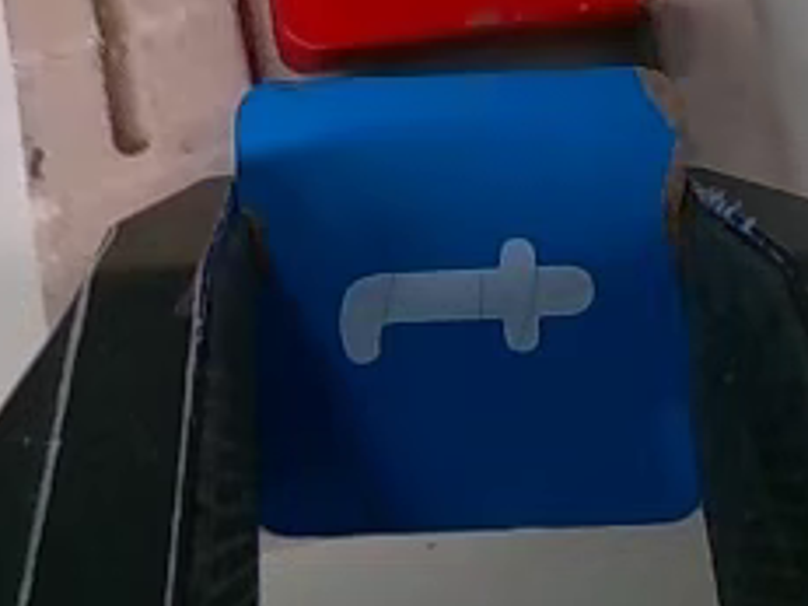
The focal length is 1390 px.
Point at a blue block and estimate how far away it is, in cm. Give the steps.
Position in the image: (498, 387)
Endpoints: (452, 77), (478, 528)
Size in the image = √((478 − 452)² + (528 − 77)²) = 452 px
True size ≈ 3.1 cm
Distance = focal length × true size / size in the image = 1390 × 3.1 / 452 = 9.5 cm
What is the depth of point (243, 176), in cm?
9.5
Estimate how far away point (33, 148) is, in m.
0.120
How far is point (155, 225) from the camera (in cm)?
9.0
